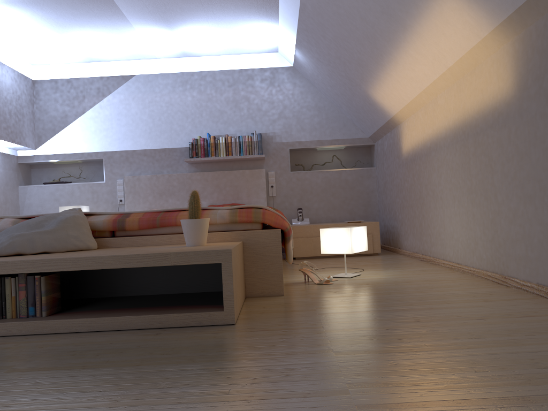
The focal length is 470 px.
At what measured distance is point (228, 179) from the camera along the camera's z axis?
551 cm

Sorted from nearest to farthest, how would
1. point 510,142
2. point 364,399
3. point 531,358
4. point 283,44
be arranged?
point 364,399 → point 531,358 → point 510,142 → point 283,44

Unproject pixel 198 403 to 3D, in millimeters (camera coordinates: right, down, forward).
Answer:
(-177, 463, 1112)

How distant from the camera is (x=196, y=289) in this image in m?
2.47

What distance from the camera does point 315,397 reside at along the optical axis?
1.11m

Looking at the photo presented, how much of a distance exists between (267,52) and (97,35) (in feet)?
6.22

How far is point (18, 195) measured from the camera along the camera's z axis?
560 centimetres

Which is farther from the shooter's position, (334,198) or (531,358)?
(334,198)

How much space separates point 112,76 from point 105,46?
510mm

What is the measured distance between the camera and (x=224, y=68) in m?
5.64

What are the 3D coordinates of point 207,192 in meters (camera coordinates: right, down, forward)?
(-0.77, -0.15, 5.51)

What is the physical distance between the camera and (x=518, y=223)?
2.37 meters

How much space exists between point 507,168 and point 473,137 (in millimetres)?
449

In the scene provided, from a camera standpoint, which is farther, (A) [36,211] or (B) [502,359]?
(A) [36,211]

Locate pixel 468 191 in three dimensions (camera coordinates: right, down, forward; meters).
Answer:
(1.21, -0.09, 2.96)

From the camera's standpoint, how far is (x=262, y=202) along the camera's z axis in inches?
216

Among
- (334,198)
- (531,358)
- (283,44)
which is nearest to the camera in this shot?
(531,358)

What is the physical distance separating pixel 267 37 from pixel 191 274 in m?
3.49

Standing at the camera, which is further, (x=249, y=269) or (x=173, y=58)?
(x=173, y=58)

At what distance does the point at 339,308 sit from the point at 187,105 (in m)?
4.08

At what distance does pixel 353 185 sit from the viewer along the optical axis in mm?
5601

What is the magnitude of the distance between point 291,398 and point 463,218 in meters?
2.31

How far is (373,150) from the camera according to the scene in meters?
5.69
